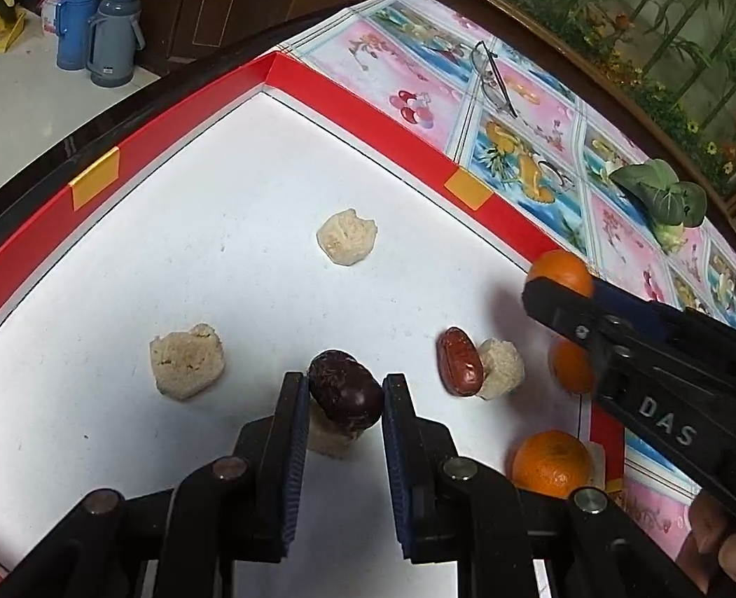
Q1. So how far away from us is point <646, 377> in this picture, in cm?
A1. 10.4 centimetres.

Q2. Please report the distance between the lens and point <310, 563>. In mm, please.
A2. 114 millimetres.

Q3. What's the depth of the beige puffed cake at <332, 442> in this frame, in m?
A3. 0.134 metres.

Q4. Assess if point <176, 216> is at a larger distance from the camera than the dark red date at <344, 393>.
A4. Yes.

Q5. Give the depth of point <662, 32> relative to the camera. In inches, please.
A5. 33.9 inches.

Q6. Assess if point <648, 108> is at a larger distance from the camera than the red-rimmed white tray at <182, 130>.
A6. Yes.

